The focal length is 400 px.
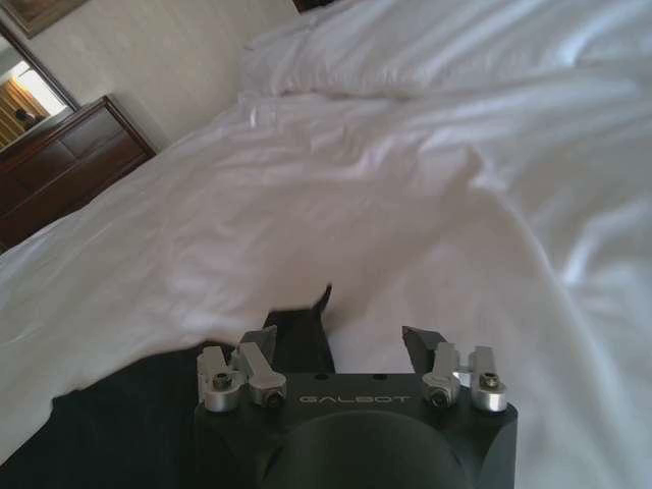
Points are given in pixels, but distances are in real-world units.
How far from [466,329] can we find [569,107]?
24.9 centimetres

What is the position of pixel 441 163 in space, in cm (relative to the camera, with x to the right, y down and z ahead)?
(12.0, -8.4, 39.8)

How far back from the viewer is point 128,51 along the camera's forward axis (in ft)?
9.179

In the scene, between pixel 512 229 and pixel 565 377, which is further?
pixel 512 229

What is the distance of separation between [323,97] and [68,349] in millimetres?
639

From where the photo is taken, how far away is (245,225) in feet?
1.741

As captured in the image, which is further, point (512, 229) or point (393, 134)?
point (393, 134)

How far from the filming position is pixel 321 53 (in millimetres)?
723

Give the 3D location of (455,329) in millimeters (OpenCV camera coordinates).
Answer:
(81, 49, 240)

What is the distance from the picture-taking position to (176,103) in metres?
3.027

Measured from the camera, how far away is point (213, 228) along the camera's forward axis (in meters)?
0.564

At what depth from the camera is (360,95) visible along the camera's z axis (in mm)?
697

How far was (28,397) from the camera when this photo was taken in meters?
0.475

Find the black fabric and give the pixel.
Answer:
[301, 330]

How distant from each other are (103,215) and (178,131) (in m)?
2.311

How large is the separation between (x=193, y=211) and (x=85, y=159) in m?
2.354

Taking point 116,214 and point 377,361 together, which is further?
point 116,214

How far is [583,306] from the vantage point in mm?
213
